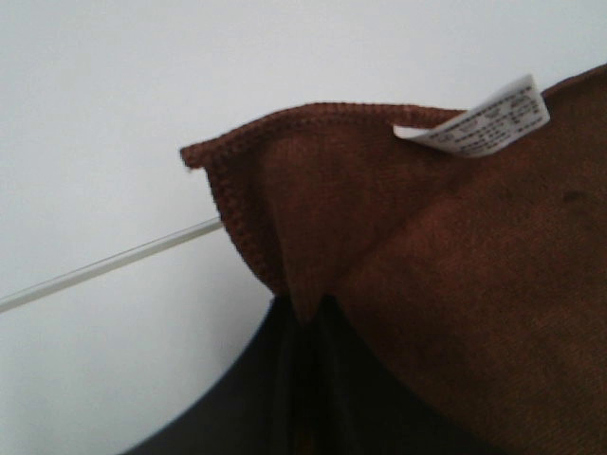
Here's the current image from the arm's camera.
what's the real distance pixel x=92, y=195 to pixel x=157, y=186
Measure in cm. About 2.7 cm
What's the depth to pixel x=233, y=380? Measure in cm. About 7.9 cm
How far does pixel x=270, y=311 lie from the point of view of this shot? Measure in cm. About 10.5 cm
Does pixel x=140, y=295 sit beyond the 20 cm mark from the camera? No
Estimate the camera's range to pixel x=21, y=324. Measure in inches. About 6.5 in
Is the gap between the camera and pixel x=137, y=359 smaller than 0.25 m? Yes
